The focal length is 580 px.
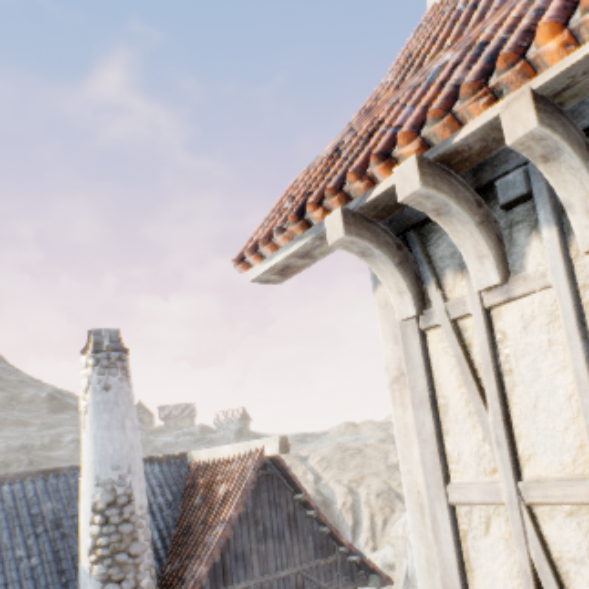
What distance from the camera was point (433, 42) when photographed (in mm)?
4259

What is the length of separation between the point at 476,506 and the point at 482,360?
27.9 inches

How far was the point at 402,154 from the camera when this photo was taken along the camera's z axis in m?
2.58

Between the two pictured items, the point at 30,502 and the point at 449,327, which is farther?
the point at 30,502

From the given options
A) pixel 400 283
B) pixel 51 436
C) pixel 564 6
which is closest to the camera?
pixel 564 6

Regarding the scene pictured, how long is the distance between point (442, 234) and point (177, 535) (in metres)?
9.79

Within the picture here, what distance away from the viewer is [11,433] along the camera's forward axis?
73.9m

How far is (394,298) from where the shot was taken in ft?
10.2

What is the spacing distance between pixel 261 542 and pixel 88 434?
363 cm

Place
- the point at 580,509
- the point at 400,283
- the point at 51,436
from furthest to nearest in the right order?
the point at 51,436
the point at 400,283
the point at 580,509

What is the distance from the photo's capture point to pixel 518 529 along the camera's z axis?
2443 millimetres

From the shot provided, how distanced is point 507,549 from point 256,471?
8.07 m

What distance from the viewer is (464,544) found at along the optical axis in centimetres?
275

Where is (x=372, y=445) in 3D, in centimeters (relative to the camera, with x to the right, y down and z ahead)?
(910, 1735, 6473)

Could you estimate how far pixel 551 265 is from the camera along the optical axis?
2388 mm

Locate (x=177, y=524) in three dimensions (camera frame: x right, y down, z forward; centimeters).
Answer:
(-224, 451, 1122)

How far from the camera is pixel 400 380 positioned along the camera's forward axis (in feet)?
10.7

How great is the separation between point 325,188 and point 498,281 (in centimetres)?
107

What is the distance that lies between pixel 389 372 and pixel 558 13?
1.99 m

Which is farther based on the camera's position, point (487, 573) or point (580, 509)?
point (487, 573)

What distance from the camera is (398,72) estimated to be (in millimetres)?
4545

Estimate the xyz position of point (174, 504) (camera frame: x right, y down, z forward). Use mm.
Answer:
(-2374, 4241, 11581)

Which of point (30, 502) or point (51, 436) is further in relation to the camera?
point (51, 436)
